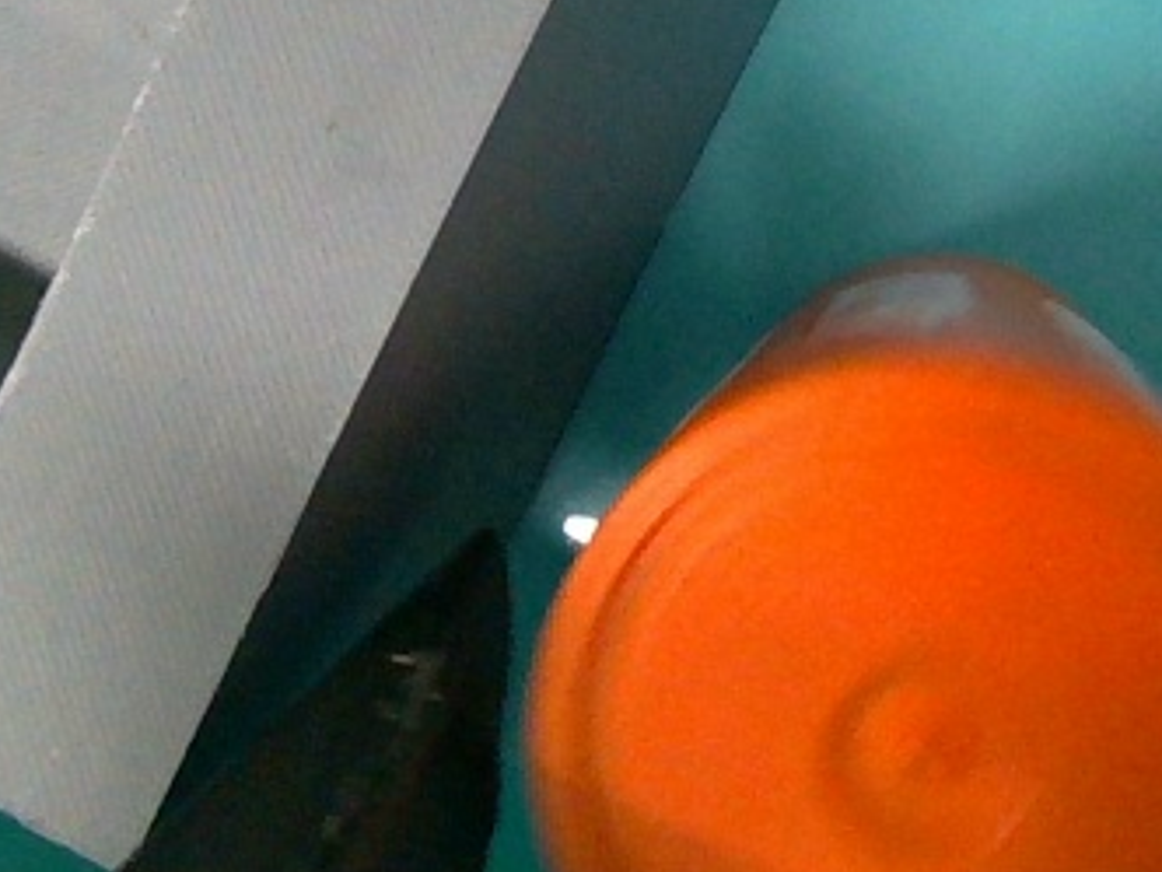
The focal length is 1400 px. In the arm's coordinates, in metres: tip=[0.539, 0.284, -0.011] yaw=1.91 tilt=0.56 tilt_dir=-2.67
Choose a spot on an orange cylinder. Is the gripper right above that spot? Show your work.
Orange cylinder: at (939, 709)
Going straight down, the gripper lands at: (884, 567)
Error right in the image ≈ 0.003 m
Error up in the image ≈ -0.003 m
Image right, in the arm's axes = (cos(yaw), sin(yaw)) = (cos(1.91), sin(1.91)) = (-0.333, 0.943)
Image up, in the arm's axes = (-sin(yaw), cos(yaw)) = (-0.943, -0.333)
Move = error right * image right + error up * image up = 0.003 * (-0.333, 0.943) + (-0.003) * (-0.943, -0.333) = (0.002, 0.004) m
Target = tip + move = (0.539, 0.284) + (0.002, 0.004) = (0.541, 0.288) m
Length of the move = sqrt(0.002^2 + 0.004^2) = 0.004 m
Lined up (within 0.02 m)? 0.004 < 0.02, so yes
